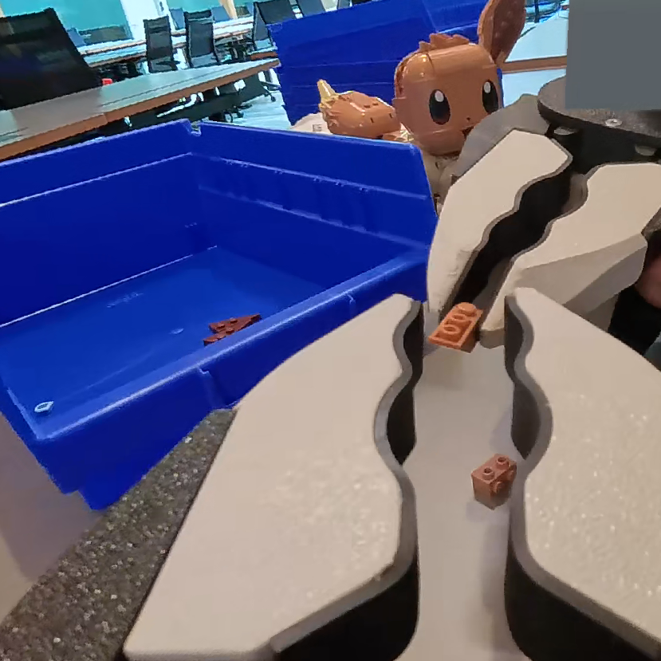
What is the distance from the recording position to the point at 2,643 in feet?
0.237

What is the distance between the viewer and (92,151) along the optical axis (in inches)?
20.30

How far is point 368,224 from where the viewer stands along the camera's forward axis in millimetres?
381

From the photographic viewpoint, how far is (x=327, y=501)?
80 millimetres

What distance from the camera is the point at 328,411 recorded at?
9.6cm

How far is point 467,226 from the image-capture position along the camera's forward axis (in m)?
0.184
